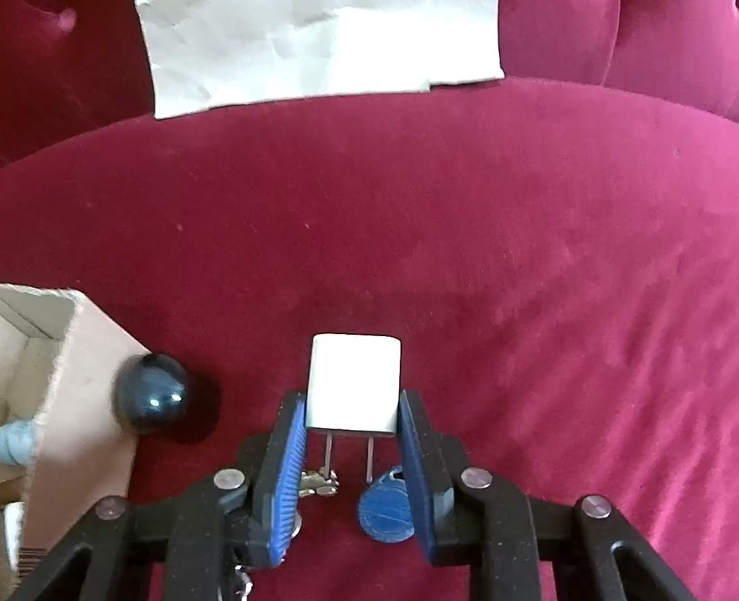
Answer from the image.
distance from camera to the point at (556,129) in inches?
Somewhere near 9.8 inches.

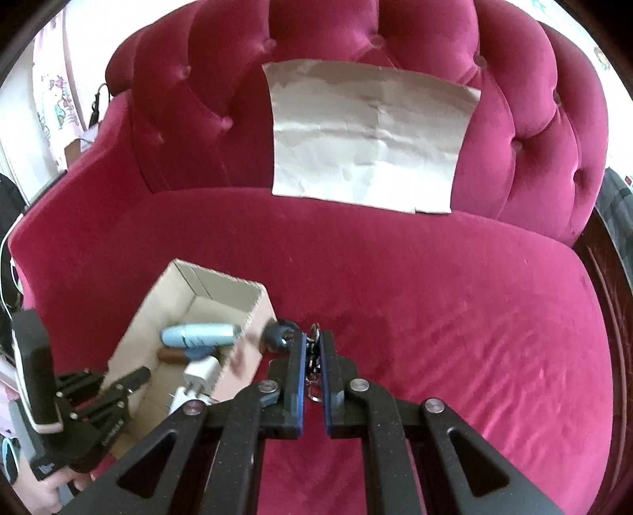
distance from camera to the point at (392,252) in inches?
Somewhere near 12.2 inches.

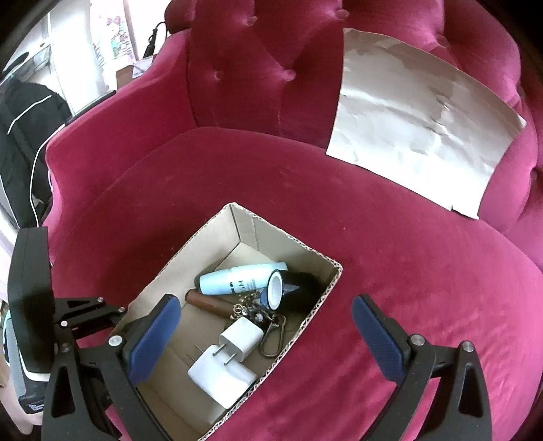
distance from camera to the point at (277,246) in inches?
Somewhere near 7.7 inches.

